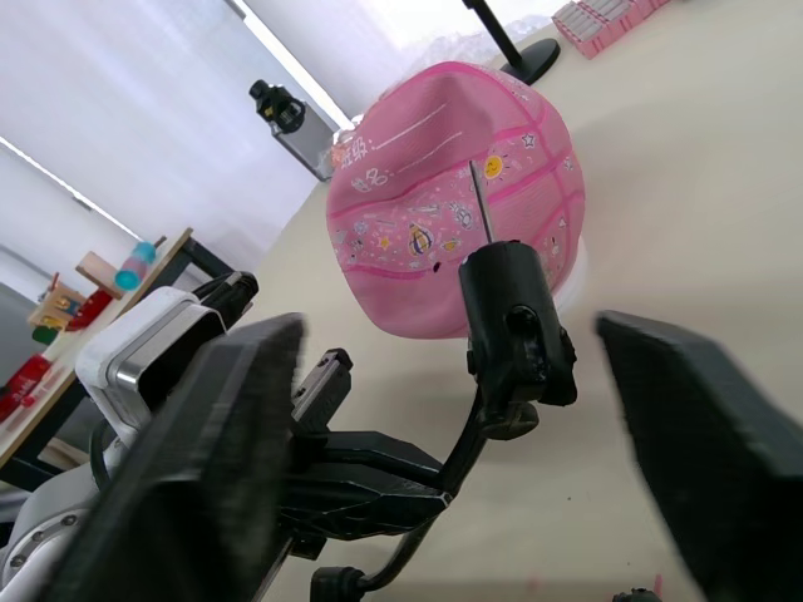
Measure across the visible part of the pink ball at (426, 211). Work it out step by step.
Physical size: about 16.2 cm
Edge pixels: (337, 254), (570, 142)
Size in the image = sqrt((570 - 337)^2 + (254 - 142)^2) = 259 px
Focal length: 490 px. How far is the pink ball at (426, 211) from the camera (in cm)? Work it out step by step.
Depth = focal length * physical size / size in the image = 490 * 16.2 / 259 = 30.6 cm
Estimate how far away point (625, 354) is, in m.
0.089
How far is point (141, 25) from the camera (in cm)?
109.2
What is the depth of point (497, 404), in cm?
10.2
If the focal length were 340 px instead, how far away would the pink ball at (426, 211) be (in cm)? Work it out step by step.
Depth = focal length * physical size / size in the image = 340 * 16.2 / 259 = 21.3 cm
